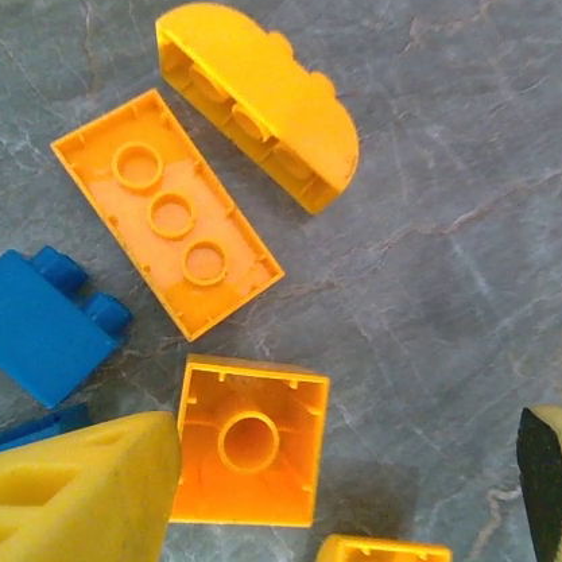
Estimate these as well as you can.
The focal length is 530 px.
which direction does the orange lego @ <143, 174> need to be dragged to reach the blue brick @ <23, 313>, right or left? left
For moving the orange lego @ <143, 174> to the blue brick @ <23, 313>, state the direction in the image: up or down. down
